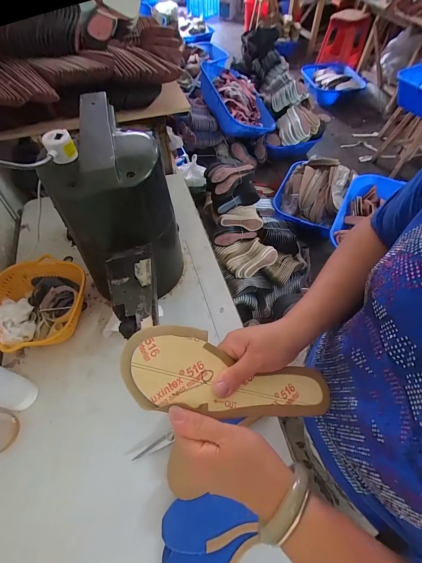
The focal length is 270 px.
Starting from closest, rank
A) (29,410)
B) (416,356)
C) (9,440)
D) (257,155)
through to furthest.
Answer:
(416,356) → (9,440) → (29,410) → (257,155)

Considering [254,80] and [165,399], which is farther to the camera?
[254,80]

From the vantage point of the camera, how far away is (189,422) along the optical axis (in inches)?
9.80

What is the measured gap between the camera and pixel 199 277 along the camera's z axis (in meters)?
0.689

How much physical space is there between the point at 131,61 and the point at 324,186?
1.320 meters

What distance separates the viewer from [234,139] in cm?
204.3

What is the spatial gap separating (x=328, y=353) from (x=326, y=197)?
154.5 centimetres

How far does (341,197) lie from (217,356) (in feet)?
5.483

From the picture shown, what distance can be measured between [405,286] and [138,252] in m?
0.416

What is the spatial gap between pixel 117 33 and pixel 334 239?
104.4 centimetres

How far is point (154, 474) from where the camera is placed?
459 millimetres

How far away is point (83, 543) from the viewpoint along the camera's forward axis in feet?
1.376

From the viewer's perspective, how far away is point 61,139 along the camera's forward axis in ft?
1.289

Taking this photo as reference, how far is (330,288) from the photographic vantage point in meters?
0.337

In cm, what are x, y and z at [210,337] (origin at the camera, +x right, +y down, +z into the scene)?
(-0.1, 12.6, 59.6)

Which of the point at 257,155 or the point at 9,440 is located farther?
the point at 257,155

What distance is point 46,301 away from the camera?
61.6cm

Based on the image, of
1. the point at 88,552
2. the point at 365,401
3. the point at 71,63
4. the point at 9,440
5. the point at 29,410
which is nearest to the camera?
the point at 365,401

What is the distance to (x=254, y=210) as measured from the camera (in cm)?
142.6

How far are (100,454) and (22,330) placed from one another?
302 millimetres

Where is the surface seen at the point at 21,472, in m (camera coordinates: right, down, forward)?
(-0.336, 0.338, 0.470)

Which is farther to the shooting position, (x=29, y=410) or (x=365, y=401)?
(x=29, y=410)

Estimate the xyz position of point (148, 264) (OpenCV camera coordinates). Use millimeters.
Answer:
(-114, -31, 481)
